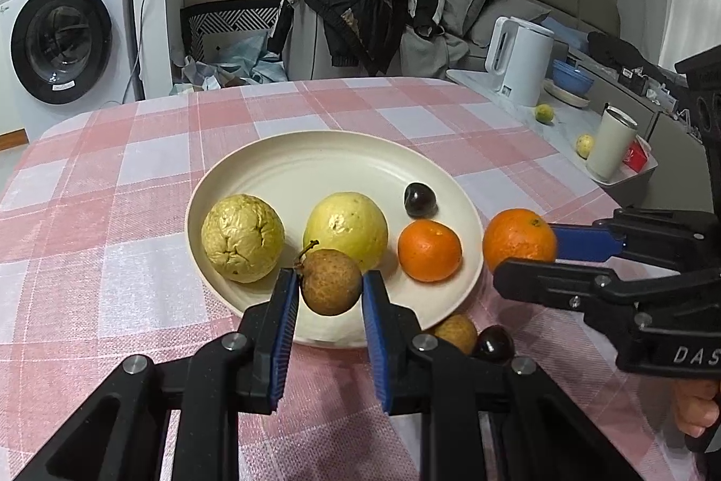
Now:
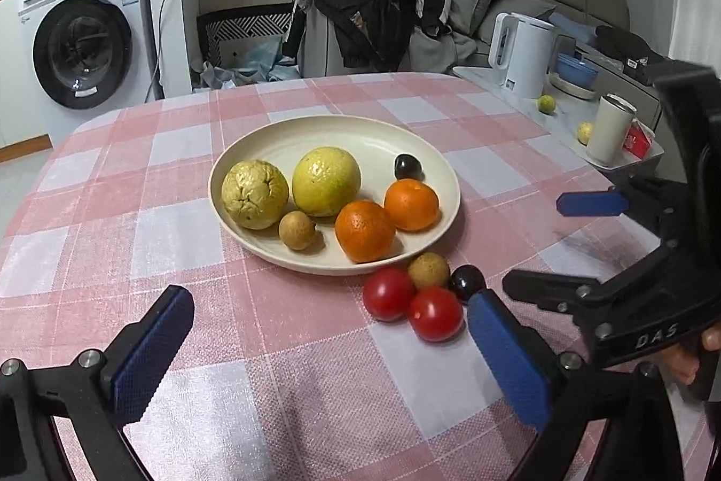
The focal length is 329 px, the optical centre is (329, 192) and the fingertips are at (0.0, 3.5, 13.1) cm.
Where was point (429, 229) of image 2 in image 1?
[449, 279]
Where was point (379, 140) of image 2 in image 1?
[386, 163]
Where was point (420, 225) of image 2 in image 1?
[440, 276]
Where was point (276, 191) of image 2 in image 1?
[270, 239]
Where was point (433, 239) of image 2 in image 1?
[460, 298]
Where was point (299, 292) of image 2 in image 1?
[301, 367]
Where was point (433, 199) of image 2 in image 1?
[456, 246]
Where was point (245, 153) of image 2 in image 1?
[230, 175]
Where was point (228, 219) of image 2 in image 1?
[210, 271]
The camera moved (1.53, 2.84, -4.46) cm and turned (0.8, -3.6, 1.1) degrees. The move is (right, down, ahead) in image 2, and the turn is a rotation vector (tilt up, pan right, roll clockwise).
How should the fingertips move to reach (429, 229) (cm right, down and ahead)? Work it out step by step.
Match in image 1: (449, 279)
Lens distortion: too large to triangulate
Estimated depth ≈ 23.3 cm
Right of the camera ≈ 7.3 cm
Down from the camera ≈ 2.7 cm
From the fingertips = (right, down, depth) − fingertips = (7.3, 2.7, 23.3) − (0.0, 3.5, 13.1) = (7.3, -0.8, 10.2) cm
Would closing now pinch that exact spot? no
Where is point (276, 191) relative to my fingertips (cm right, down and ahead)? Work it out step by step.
Match in image 1: (270, 239)
Lens distortion: small
Without the rotation = (270, 239) rotated by (-0.8, 3.6, -1.1) degrees = (292, 244)
Disparity in y = 244 − 191 = 53 px
Pixels from centre = 244 − 192 = 52 px
Depth = (focal length × move down − pixels from centre × move ahead) ÷ disparity = (329 × 2.84 − 52 × (-4.46)) ÷ 53 = (934.36 − (-231.92)) ÷ 53 = 1166.28 ÷ 53 = 22.0 cm
Right of the camera = (x − centre x) × depth ÷ focal length = (276 − 329) × 22.0 ÷ 329 = -3.5 cm
Down from the camera = (y − centre y) × depth ÷ focal length = (191 − 192) × 22.0 ÷ 329 = -0.1 cm
From the fingertips = (right, down, depth) − fingertips = (-3.5, -0.1, 22.0) − (0.0, 3.5, 13.1) = (-3.5, -3.6, 8.9) cm
Would closing now pinch that exact spot? no
